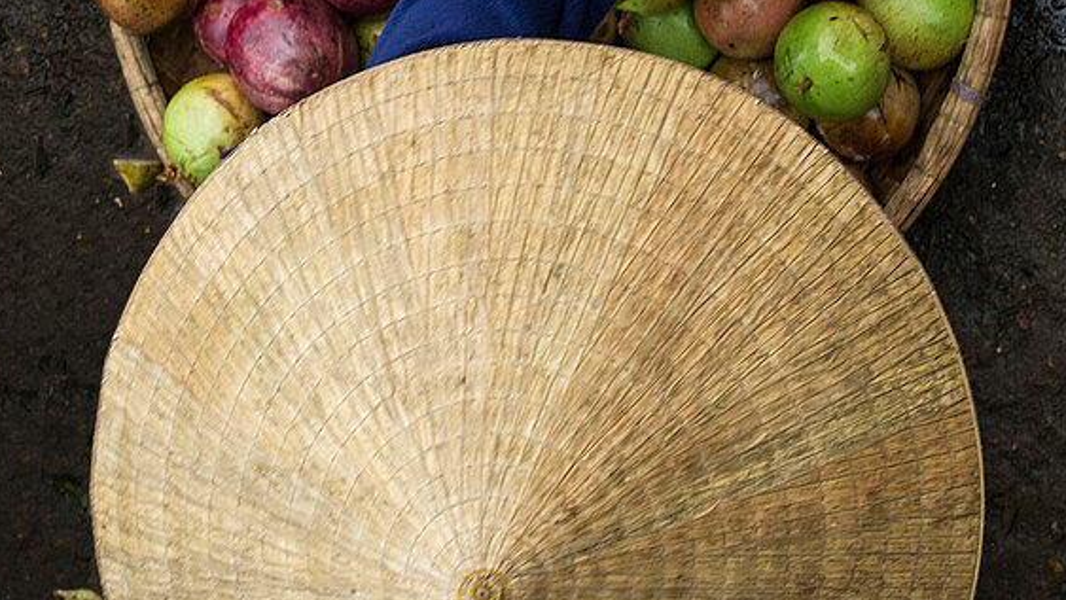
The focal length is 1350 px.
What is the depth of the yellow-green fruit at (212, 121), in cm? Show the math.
Endpoints: (168, 161), (240, 89)
Physical size ≈ 16.2 cm
Apparent size = √((240 - 168)² + (161 - 89)²) = 102 px
Depth = focal length × physical size / apparent size = 1350 × 16.2 / 102 = 214.4 cm
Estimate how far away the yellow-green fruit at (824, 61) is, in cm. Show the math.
Endpoints: (831, 1), (831, 121)
Physical size ≈ 17.4 cm
Apparent size = 121 - 1 = 120 px
Depth = focal length × physical size / apparent size = 1350 × 17.4 / 120 = 195.7 cm
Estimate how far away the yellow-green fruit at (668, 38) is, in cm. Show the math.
Endpoints: (624, 43), (710, 43)
Physical size ≈ 13.3 cm
Apparent size = 710 - 624 = 86 px
Depth = focal length × physical size / apparent size = 1350 × 13.3 / 86 = 208.8 cm
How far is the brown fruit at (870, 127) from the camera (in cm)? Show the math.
Endpoints: (829, 147), (918, 86)
Physical size ≈ 16.6 cm
Apparent size = √((918 - 829)² + (147 - 86)²) = 108 px
Depth = focal length × physical size / apparent size = 1350 × 16.6 / 108 = 207.5 cm
